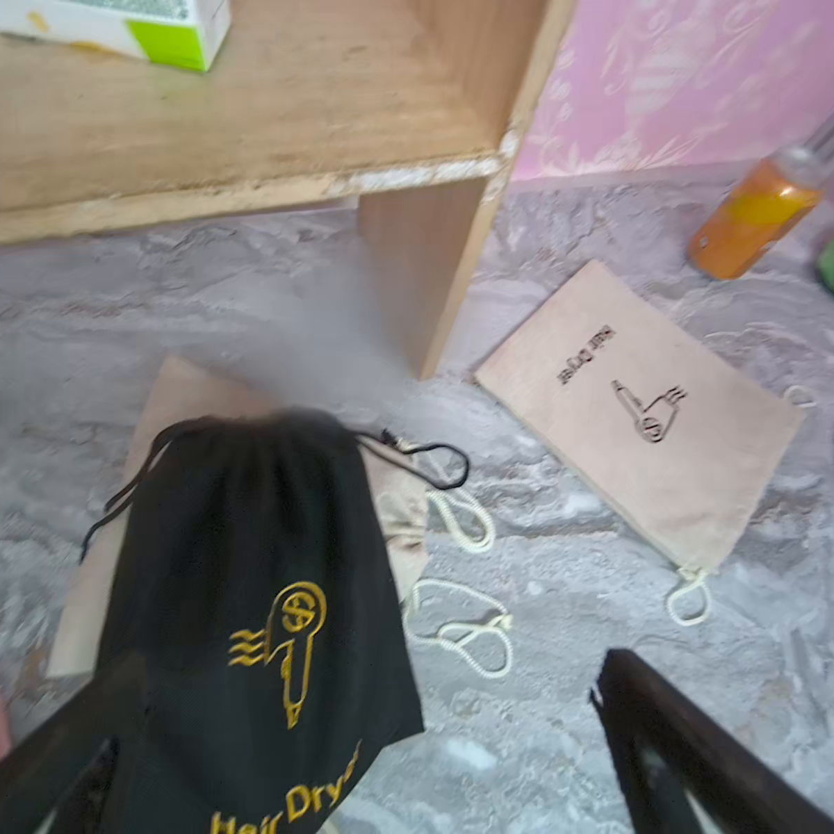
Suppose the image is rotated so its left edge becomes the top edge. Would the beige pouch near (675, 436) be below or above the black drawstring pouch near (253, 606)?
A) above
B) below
B
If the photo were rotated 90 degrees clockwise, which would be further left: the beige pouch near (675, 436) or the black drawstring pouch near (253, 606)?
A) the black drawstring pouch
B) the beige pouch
A
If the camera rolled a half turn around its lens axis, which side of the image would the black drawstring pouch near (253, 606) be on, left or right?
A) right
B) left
A
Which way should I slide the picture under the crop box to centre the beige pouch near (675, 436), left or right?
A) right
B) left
B
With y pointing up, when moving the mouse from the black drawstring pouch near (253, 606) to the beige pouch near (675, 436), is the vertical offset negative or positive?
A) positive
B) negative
A
